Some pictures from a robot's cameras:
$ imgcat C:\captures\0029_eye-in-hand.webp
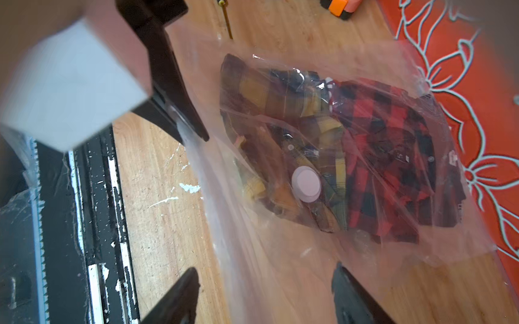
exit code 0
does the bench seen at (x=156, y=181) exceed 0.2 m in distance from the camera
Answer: yes
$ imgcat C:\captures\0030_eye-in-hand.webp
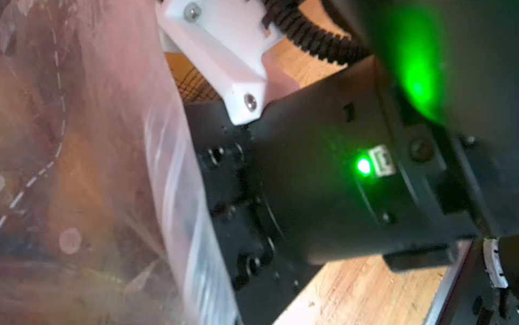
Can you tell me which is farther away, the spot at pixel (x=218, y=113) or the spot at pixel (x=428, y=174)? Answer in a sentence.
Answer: Ranking the spot at pixel (x=218, y=113) and the spot at pixel (x=428, y=174) by depth, the farther comes out as the spot at pixel (x=218, y=113).
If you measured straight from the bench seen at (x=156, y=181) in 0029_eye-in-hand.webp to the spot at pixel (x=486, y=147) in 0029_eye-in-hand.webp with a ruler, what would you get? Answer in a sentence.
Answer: The direct distance between the bench seen at (x=156, y=181) in 0029_eye-in-hand.webp and the spot at pixel (x=486, y=147) in 0029_eye-in-hand.webp works out to 0.700 m.
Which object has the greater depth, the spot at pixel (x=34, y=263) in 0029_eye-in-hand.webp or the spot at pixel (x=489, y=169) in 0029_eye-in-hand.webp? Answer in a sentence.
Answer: Of the spot at pixel (x=34, y=263) in 0029_eye-in-hand.webp and the spot at pixel (x=489, y=169) in 0029_eye-in-hand.webp, the one sitting further away is the spot at pixel (x=489, y=169) in 0029_eye-in-hand.webp.
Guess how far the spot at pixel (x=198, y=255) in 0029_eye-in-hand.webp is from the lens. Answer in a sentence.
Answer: The spot at pixel (x=198, y=255) in 0029_eye-in-hand.webp is at a depth of 0.362 m.
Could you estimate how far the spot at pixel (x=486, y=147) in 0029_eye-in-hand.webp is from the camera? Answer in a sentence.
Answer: The camera sees the spot at pixel (x=486, y=147) in 0029_eye-in-hand.webp at a depth of 0.437 m.
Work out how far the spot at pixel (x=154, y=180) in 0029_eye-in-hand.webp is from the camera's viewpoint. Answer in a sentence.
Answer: The photo places the spot at pixel (x=154, y=180) in 0029_eye-in-hand.webp at a depth of 0.385 m.
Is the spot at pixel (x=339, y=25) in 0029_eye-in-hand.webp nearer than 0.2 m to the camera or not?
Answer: no
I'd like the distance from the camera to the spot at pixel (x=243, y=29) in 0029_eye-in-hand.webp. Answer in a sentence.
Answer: Along the camera's viewing axis, the spot at pixel (x=243, y=29) in 0029_eye-in-hand.webp is 0.495 m out.
